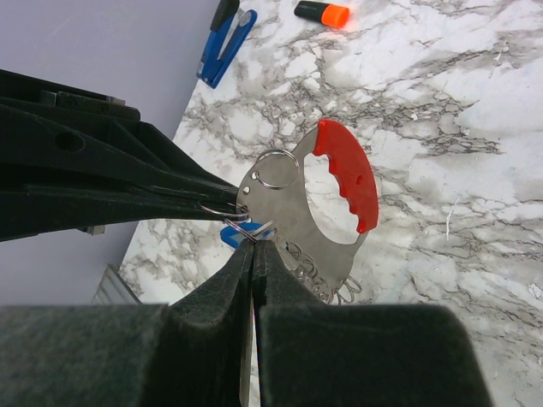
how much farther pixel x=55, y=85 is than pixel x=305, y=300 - 7.7 cm
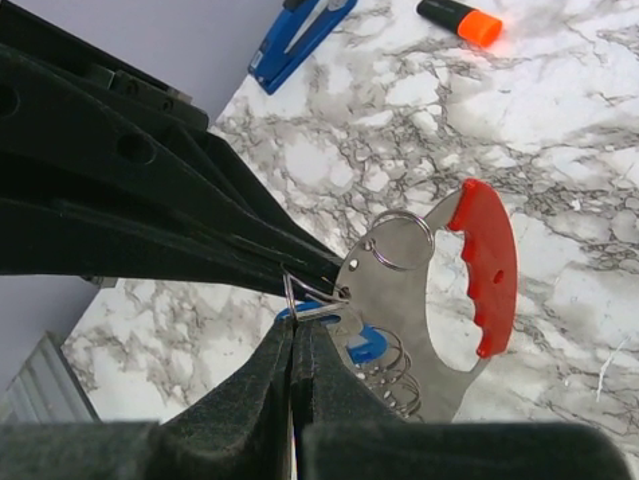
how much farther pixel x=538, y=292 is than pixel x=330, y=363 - 24.5 cm
